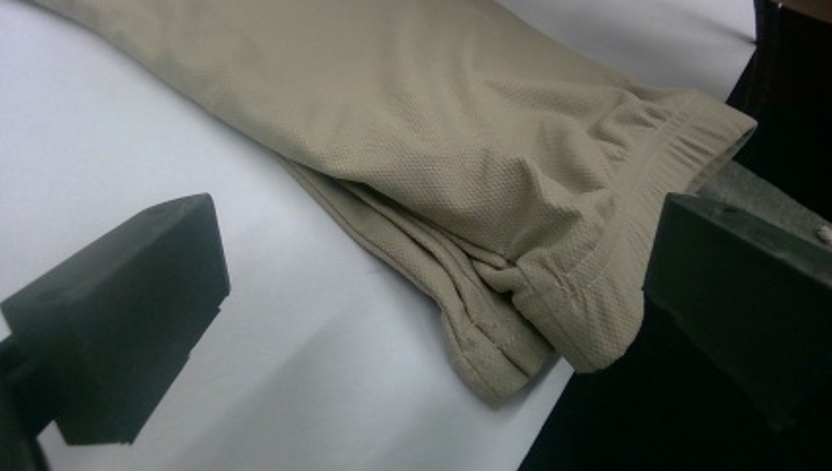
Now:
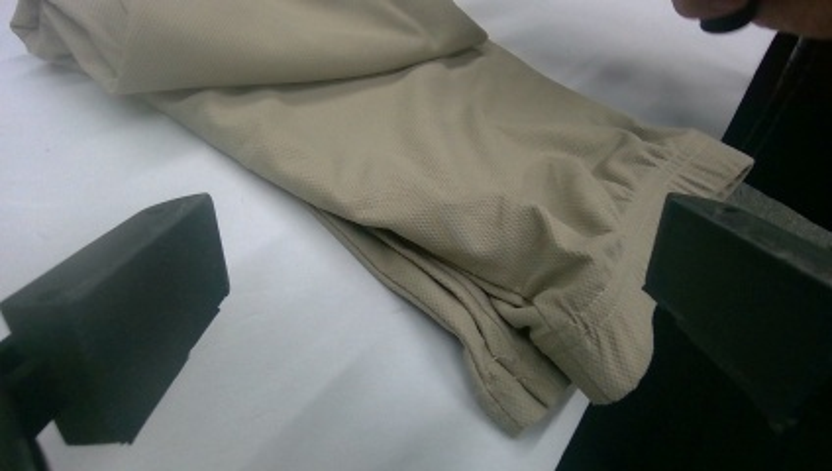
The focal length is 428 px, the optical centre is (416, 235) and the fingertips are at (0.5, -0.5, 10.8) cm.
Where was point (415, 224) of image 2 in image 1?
[392, 178]
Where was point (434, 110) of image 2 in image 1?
[418, 60]
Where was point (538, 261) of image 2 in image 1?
[524, 220]
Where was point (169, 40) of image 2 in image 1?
out of view
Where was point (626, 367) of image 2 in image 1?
[614, 333]
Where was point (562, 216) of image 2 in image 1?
[551, 172]
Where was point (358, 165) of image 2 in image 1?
[332, 113]
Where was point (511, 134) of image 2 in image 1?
[500, 88]
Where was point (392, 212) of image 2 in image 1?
[368, 164]
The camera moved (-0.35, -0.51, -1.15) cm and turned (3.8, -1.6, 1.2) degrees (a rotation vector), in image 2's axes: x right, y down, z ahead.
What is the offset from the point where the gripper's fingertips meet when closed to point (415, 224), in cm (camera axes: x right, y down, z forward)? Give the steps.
Same point in image 1: (392, 178)
Lens distortion: small
With the camera's turn undone = (392, 178) rotated by (-3.8, 1.6, -1.2) degrees = (403, 207)
Shift in y = 207 - 224 = -17 px
Pixels from centre = 207 - 235 = -28 px
Depth = (focal length * move down - pixels from centre * move ahead) / shift = (428 * (-0.51) - (-28) * (-1.15)) / (-17) = (-218.28 - 32.2) / (-17) = -250.48 / (-17) = 14.7 cm
Right of the camera = (x - centre x) * depth / focal length = (415 - 416) * 14.7 / 428 = 0.0 cm
Down from the camera = (y - centre y) * depth / focal length = (224 - 235) * 14.7 / 428 = -0.4 cm
Offset = (right, down, depth) - fingertips = (0.0, -0.4, 14.7) - (0.5, -0.5, 10.8) = (-0.5, 0.1, 3.9) cm
Between the fingers? no
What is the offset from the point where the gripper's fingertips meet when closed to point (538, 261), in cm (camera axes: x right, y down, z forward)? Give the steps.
Same point in image 1: (524, 220)
Lens distortion: small, but the shift is too small to rely on once the turn is undone
Estimated depth ≈ 13.5 cm
Right of the camera = (x - centre x) * depth / focal length = (538 - 416) * 13.5 / 428 = 3.8 cm
Down from the camera = (y - centre y) * depth / focal length = (261 - 235) * 13.5 / 428 = 0.8 cm
Offset = (right, down, depth) - fingertips = (3.8, 0.8, 13.5) - (0.5, -0.5, 10.8) = (3.3, 1.3, 2.7) cm
Between the fingers? no
